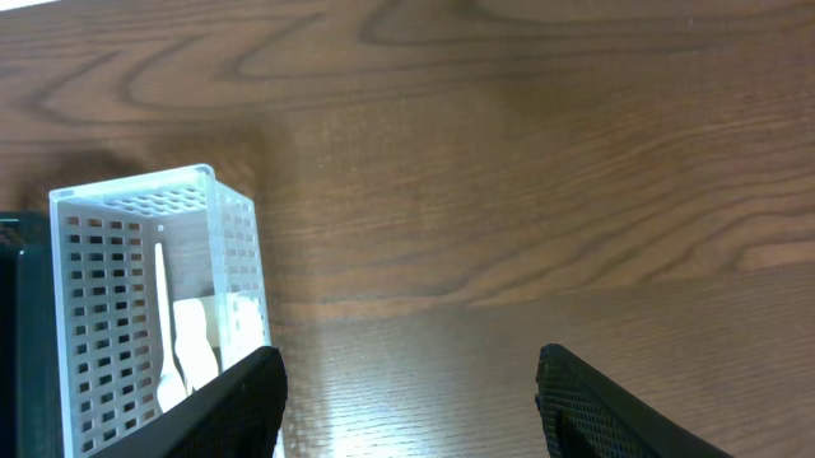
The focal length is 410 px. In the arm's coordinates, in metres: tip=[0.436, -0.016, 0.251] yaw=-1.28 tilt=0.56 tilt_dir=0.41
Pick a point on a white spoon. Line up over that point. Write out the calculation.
White spoon: at (171, 379)
Spot straight below the gripper: (428, 306)
Error right in the picture ≈ -0.220 m
Error up in the picture ≈ -0.065 m
Picture right, in the arm's axes = (cos(yaw), sin(yaw)) = (cos(-1.28), sin(-1.28)) = (0.287, -0.958)
Picture up, in the arm's axes = (-sin(yaw), cos(yaw)) = (0.958, 0.287)
Move = error right * picture right + error up * picture up = -0.220 * (0.287, -0.958) + (-0.065) * (0.958, 0.287) = (-0.125, 0.192) m
Target = tip + move = (0.436, -0.016) + (-0.125, 0.192) = (0.311, 0.176) m
Length of the move = sqrt((-0.125)^2 + 0.192^2) = 0.229 m
Already lined up (within 0.02 m)? 0.229 >= 0.02, so no
